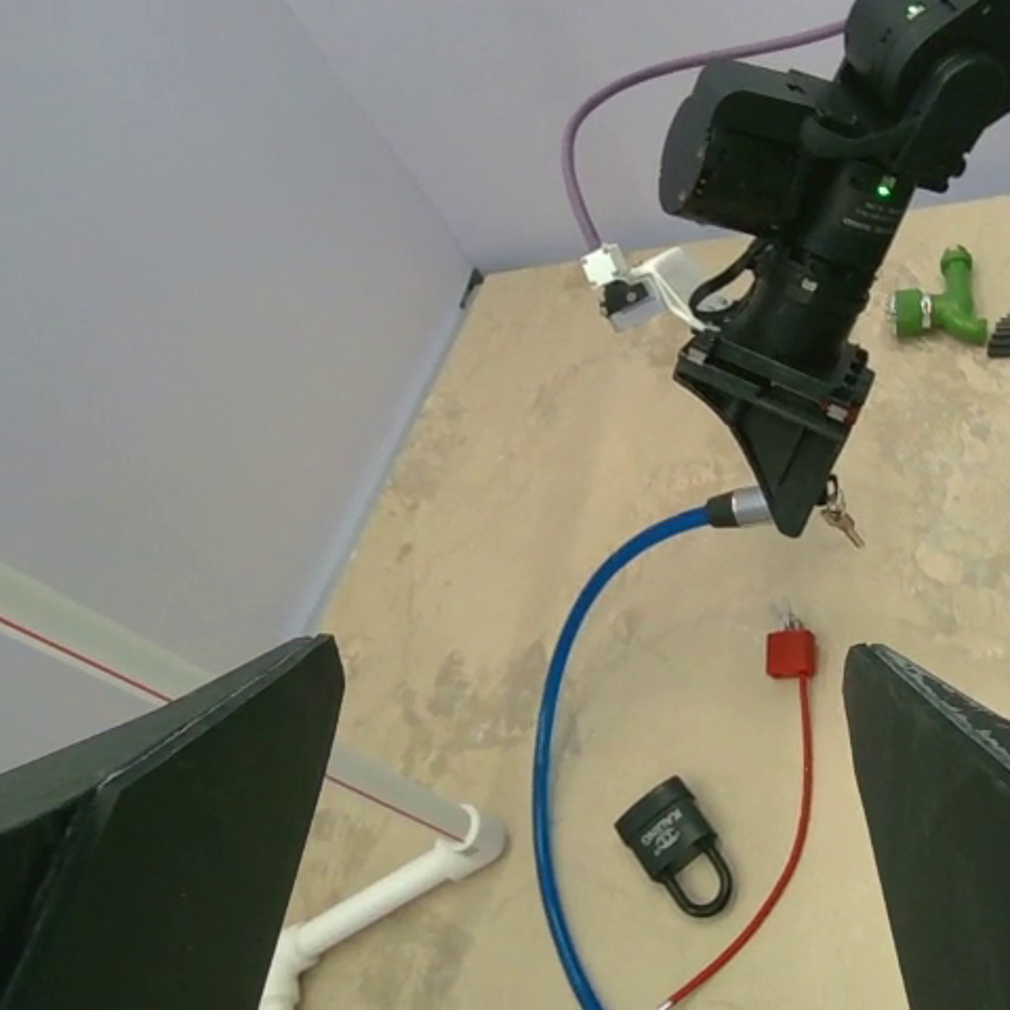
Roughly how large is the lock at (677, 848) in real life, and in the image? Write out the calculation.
Physical size ≈ 8.6 cm
Opposite edges: (643, 797), (718, 909)
Size in the image = √((718 − 643)² + (909 − 797)²) = 135 px
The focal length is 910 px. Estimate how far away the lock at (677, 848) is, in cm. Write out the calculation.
Distance from the camera = focal length × physical size / size in the image = 910 × 8.6 / 135 = 58.0 cm
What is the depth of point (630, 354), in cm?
93.3
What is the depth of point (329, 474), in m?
0.952
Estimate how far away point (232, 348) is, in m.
0.848
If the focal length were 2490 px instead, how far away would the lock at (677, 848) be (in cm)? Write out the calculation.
Distance from the camera = focal length × physical size / size in the image = 2490 × 8.6 / 135 = 158.6 cm
